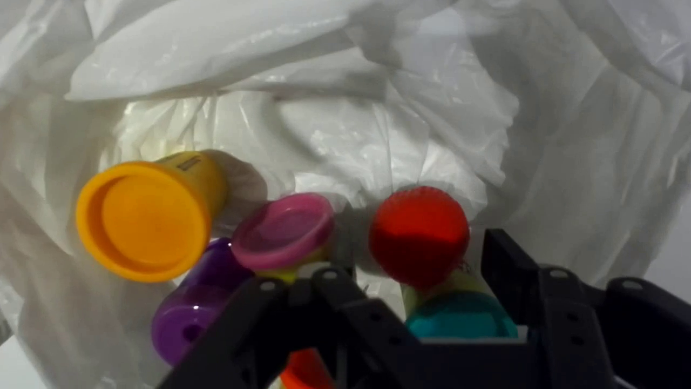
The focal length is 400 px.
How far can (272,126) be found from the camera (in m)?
0.189

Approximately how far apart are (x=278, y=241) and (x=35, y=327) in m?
0.100

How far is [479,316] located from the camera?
161 millimetres

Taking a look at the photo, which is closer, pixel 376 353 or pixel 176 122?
pixel 376 353

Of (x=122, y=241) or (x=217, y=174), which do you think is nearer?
(x=122, y=241)

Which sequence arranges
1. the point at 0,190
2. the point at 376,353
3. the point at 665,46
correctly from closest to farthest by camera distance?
1. the point at 376,353
2. the point at 665,46
3. the point at 0,190

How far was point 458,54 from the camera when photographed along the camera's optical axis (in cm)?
16.6

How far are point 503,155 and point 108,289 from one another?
0.204m

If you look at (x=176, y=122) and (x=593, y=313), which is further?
(x=176, y=122)

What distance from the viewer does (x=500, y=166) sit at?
0.633 feet

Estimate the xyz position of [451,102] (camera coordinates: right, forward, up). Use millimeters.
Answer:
(46, 176, 42)

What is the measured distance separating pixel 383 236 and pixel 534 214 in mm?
83

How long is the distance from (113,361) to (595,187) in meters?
0.232

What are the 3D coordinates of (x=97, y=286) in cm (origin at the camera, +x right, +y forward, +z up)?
(-11.8, 18.8, -4.2)

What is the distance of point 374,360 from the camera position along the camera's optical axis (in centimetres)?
8.3

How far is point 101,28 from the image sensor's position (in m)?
0.140

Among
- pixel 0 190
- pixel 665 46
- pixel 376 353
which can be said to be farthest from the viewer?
pixel 0 190

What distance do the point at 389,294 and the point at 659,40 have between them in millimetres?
162

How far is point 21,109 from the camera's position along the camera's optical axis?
151 millimetres

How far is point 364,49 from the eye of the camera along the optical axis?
15.4 cm

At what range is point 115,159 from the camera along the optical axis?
0.637 ft

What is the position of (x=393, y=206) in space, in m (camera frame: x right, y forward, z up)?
(0.020, 0.172, -0.004)

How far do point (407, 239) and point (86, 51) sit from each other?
5.56 inches
